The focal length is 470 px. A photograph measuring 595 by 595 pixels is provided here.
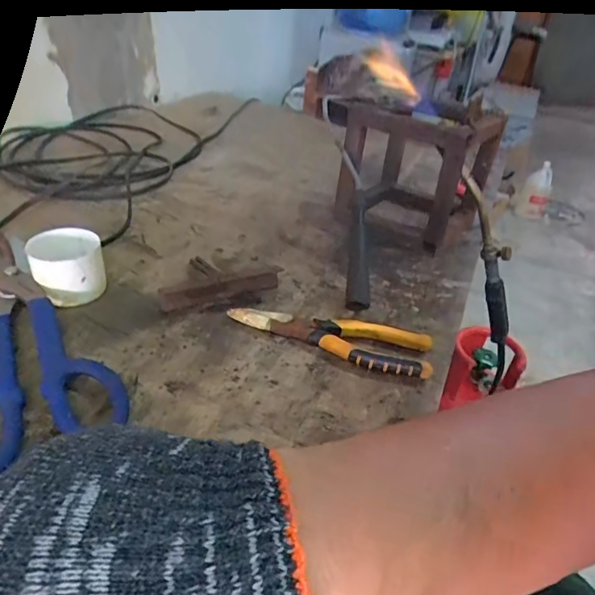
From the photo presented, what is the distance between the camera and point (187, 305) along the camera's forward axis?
1.532 ft

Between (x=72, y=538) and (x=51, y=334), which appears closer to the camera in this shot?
(x=72, y=538)

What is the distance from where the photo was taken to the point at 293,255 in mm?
559

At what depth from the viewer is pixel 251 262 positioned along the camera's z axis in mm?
545

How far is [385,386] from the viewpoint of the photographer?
40.1 centimetres

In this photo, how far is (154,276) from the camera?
0.515 m

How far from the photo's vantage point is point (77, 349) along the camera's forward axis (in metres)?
0.410

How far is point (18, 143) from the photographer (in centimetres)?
77.6

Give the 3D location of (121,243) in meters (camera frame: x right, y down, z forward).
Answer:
(-0.215, -0.066, 0.572)

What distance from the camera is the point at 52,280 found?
441 millimetres

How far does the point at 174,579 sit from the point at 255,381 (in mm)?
293

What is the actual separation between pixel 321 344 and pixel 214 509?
1.021ft

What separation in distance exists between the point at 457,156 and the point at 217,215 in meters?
0.318

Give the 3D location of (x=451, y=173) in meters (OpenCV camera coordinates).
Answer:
(0.204, -0.163, 0.618)

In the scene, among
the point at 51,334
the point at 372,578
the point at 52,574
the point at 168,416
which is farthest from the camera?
the point at 51,334

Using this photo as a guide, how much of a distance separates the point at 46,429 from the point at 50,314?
0.124 meters

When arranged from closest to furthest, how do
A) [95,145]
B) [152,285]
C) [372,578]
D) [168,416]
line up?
[372,578] < [168,416] < [152,285] < [95,145]

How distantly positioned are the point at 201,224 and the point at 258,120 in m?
0.530

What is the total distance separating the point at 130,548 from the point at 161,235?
0.520 m

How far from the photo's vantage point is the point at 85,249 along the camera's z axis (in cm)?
48.2

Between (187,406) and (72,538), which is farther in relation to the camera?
(187,406)

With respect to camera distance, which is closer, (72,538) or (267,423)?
(72,538)

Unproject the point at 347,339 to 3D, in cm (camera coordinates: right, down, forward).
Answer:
(4.8, 4.0, 44.9)
